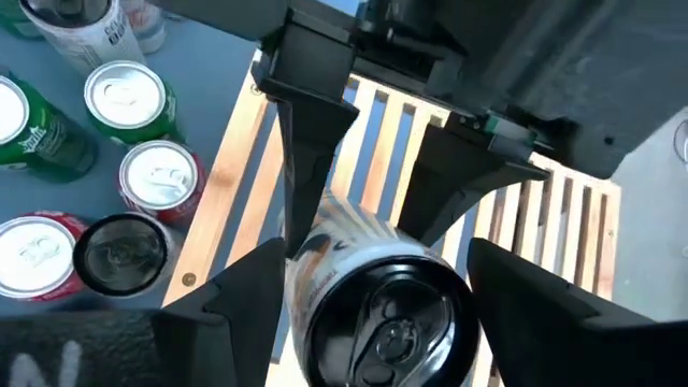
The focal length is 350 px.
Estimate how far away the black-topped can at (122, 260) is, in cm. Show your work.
Real size ≈ 5.6 cm
Edge pixels: (105, 295), (146, 214)
Size in pixels = √((146 − 105)² + (295 − 214)²) = 91 px
Distance from the camera = focal length × real size / size in pixels = 350 × 5.6 / 91 = 21.5 cm
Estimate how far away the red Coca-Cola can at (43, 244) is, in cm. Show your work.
Real size ≈ 6.1 cm
Edge pixels: (43, 211), (43, 300)
Size in pixels = 300 − 211 = 89 px
Distance from the camera = focal length × real size / size in pixels = 350 × 6.1 / 89 = 24.0 cm
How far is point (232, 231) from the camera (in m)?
0.240
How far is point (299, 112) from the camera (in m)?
0.108
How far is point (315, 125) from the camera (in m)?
0.113
